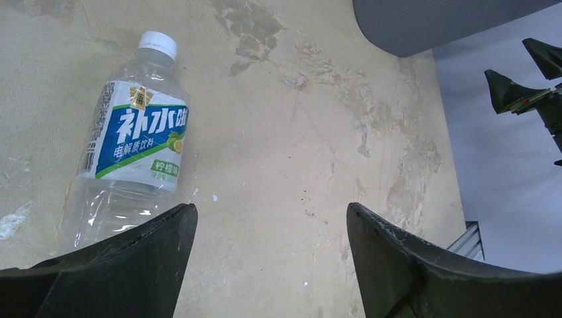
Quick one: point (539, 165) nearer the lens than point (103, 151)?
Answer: no
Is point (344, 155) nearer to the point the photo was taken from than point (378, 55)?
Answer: yes
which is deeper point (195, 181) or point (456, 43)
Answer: point (456, 43)
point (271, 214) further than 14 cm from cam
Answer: yes
